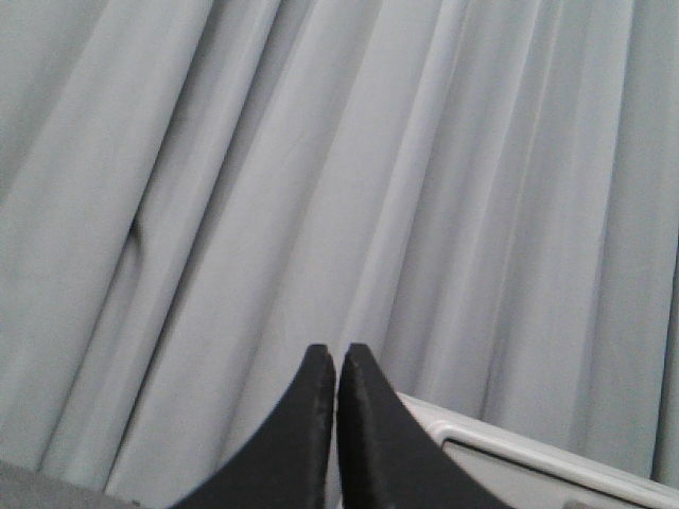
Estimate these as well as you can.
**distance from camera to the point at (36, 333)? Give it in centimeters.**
around 57 cm

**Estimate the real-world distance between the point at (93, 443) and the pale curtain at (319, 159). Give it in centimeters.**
around 42 cm

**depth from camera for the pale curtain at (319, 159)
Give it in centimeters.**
around 68 cm

